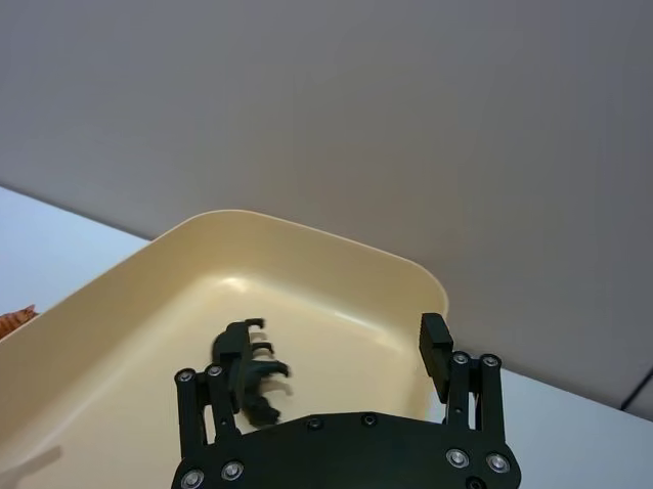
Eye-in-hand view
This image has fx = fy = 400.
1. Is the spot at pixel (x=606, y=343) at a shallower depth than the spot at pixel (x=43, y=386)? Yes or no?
No
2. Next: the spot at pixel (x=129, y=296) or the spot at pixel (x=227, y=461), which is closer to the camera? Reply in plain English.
That would be the spot at pixel (x=227, y=461).
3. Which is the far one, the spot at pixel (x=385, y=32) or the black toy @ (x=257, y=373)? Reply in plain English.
The black toy @ (x=257, y=373) sits farther back.
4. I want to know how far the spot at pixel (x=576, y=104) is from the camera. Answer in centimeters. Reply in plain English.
Close to 25.0 centimeters.
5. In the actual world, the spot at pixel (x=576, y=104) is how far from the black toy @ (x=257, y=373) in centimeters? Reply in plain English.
It comes to 28.9 centimeters.
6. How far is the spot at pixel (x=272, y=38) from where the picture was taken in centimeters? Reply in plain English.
It's about 29.7 centimeters away.
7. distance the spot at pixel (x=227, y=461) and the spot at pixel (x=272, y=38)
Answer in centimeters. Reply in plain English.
That's roughly 28.5 centimeters.
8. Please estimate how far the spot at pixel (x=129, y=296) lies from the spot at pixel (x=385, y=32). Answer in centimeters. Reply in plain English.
Close to 27.9 centimeters.
